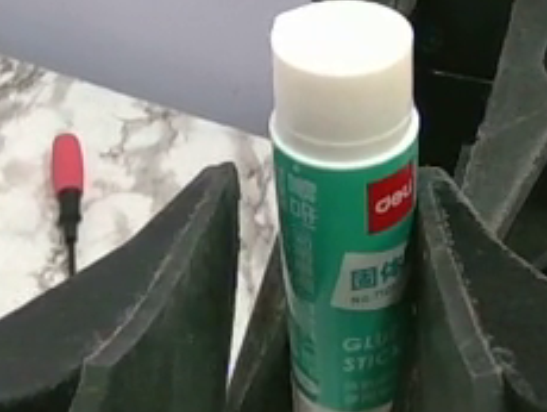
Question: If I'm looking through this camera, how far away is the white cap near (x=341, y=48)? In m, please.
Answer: Maybe 0.119 metres.

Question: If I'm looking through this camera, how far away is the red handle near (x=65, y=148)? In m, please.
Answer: Maybe 0.691 metres.

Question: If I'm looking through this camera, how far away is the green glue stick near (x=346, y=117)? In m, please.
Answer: Maybe 0.119 metres.

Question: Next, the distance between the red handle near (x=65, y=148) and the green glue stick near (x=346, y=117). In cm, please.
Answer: Straight line: 61.6 centimetres.

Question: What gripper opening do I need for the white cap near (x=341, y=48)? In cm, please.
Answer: That'd be about 1.8 centimetres.

